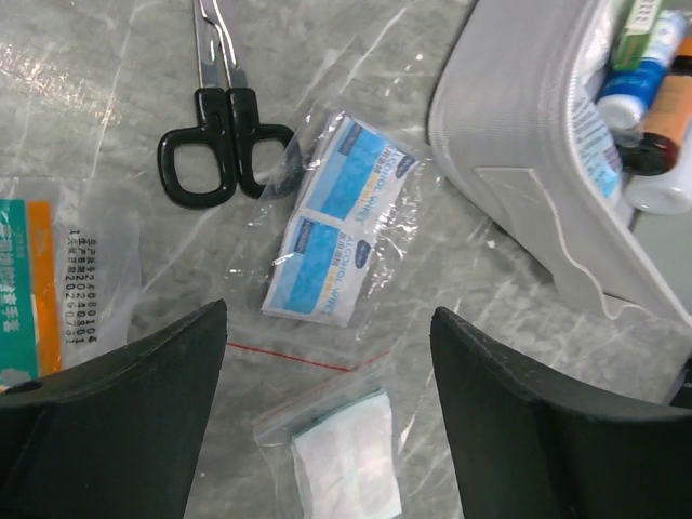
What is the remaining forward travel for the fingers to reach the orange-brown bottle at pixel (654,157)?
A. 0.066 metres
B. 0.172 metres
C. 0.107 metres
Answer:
B. 0.172 metres
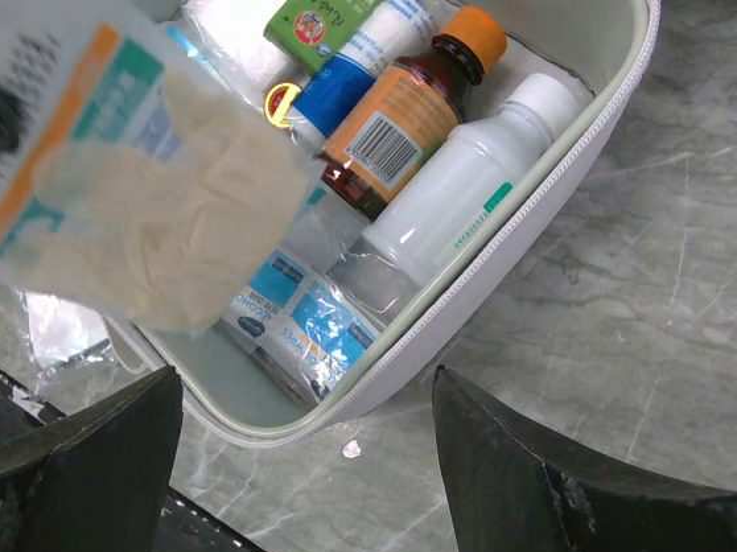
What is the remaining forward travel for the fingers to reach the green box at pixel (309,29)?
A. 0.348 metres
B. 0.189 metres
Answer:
B. 0.189 metres
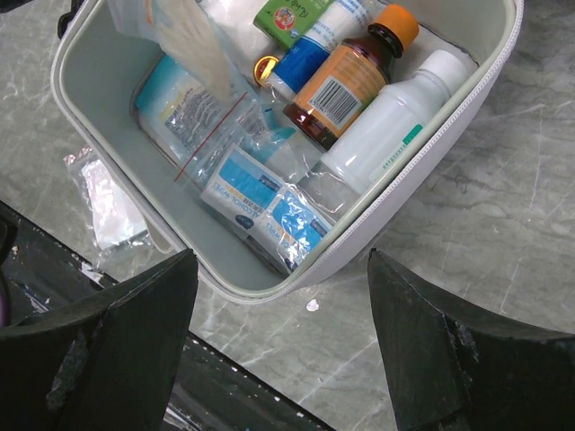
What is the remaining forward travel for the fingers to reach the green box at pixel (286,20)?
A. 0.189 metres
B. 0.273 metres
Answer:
A. 0.189 metres
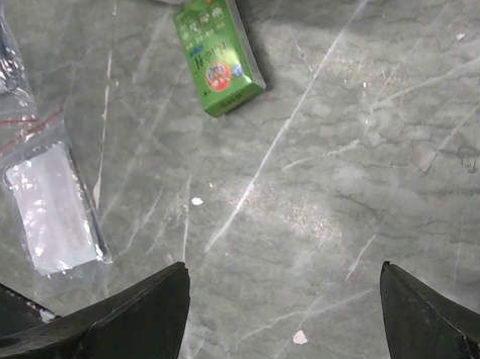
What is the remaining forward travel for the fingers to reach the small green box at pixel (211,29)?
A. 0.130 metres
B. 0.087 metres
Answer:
A. 0.130 metres
